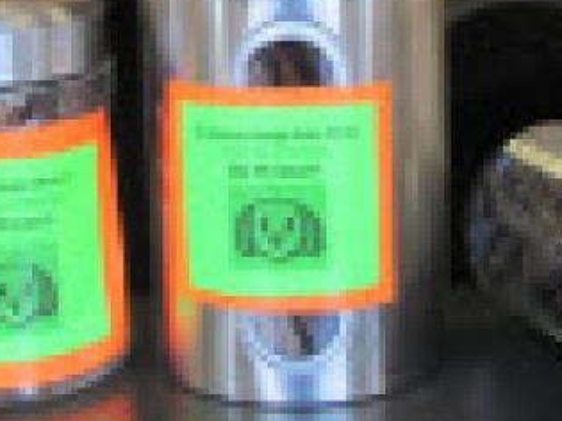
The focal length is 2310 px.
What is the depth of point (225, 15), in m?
0.97
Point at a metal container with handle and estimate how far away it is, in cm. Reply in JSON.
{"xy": [300, 184], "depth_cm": 96.9}
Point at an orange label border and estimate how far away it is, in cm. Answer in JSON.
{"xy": [177, 197], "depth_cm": 99.9}
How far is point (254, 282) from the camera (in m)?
0.98
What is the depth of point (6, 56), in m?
0.96
